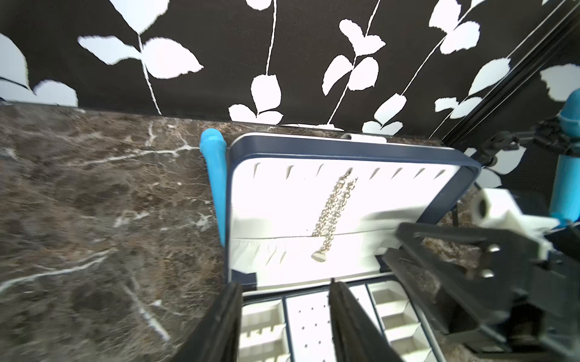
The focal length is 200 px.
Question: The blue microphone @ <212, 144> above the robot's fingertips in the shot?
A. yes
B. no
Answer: A. yes

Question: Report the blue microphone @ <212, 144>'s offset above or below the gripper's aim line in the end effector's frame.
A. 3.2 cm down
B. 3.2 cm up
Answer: A. 3.2 cm down

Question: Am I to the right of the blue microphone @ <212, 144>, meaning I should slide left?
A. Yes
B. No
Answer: A. Yes

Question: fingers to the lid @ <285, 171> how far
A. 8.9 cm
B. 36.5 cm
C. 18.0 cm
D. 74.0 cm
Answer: A. 8.9 cm

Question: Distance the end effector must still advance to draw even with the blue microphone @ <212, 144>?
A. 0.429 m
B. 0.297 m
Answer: B. 0.297 m

